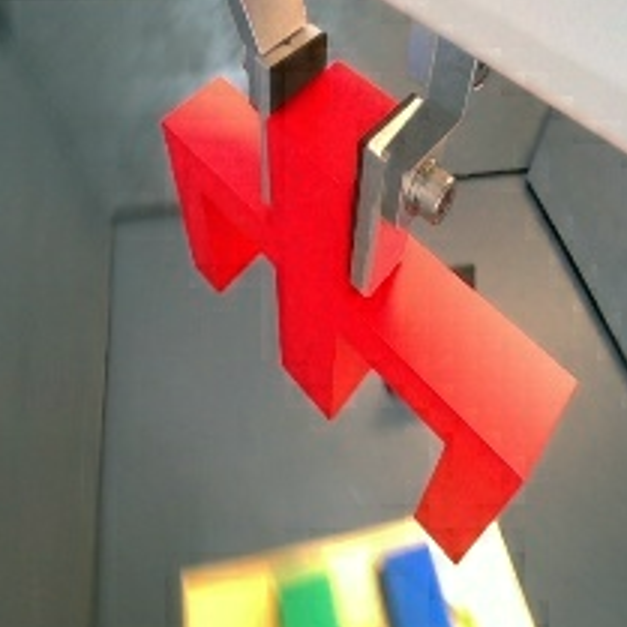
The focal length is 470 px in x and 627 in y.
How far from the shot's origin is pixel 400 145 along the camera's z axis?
11.4 centimetres

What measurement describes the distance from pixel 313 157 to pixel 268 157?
0.022 m

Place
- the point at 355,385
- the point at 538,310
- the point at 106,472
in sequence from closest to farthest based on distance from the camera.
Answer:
the point at 355,385, the point at 106,472, the point at 538,310

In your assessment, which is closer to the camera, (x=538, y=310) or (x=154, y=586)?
(x=154, y=586)

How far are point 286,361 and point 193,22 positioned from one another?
0.461 metres

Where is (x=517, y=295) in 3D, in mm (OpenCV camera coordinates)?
(234, -15, 544)

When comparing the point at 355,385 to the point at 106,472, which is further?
the point at 106,472

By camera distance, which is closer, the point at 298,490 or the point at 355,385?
the point at 355,385

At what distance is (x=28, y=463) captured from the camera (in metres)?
0.350

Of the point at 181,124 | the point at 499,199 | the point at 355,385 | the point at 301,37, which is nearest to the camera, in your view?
the point at 301,37

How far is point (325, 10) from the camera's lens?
1.912 ft

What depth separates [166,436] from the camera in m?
0.429

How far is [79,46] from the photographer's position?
1.754 feet

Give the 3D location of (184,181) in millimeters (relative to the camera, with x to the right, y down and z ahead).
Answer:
(-55, -42, 199)

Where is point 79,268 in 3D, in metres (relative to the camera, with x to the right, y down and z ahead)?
(-0.241, -0.035, 0.475)

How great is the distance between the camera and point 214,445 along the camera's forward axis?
0.428 m

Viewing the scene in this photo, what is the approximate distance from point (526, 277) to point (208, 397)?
38.0cm

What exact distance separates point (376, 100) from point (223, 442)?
336 millimetres

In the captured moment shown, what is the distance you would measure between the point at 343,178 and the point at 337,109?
0.073 ft

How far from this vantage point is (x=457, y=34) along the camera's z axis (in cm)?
7.1

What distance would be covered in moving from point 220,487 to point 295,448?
72mm

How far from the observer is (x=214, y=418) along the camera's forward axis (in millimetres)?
442

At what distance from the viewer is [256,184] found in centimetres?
17.3
